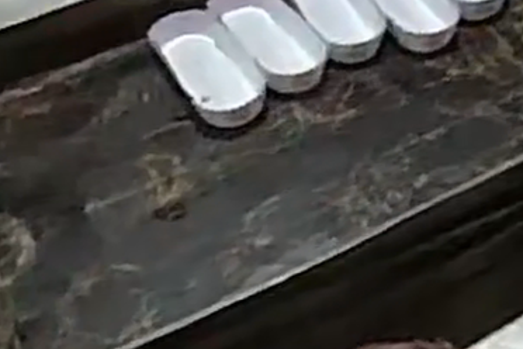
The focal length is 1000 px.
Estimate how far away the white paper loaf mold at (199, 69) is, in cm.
87.2
